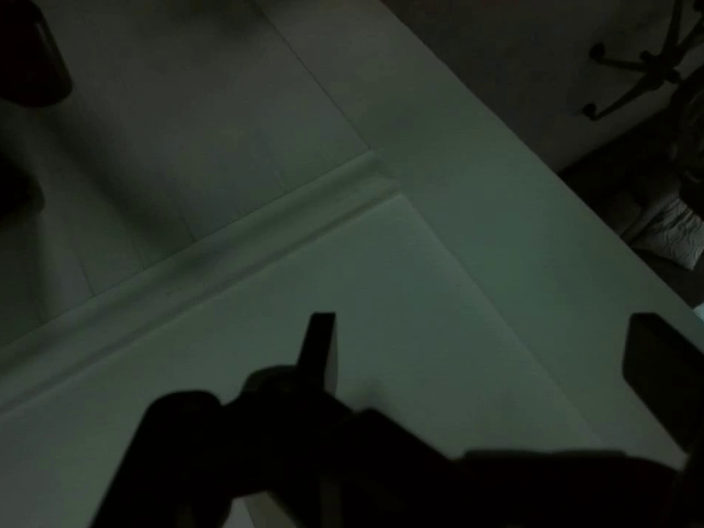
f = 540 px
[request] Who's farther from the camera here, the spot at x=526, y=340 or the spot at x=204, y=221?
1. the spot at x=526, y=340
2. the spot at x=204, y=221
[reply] 2.
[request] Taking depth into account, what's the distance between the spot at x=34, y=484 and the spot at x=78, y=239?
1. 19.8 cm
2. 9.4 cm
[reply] 1.
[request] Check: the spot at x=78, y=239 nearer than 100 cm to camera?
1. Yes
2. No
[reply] 1.
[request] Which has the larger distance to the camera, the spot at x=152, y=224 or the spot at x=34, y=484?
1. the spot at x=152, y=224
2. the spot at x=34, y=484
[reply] 1.
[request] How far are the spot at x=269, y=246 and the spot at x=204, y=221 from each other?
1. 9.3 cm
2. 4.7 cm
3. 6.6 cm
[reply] 3.
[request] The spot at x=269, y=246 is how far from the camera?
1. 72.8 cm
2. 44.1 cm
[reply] 2.
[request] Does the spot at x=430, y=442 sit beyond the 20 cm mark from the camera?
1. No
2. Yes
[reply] 2.
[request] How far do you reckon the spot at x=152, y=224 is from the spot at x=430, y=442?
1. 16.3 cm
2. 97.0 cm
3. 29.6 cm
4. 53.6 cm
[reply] 3.
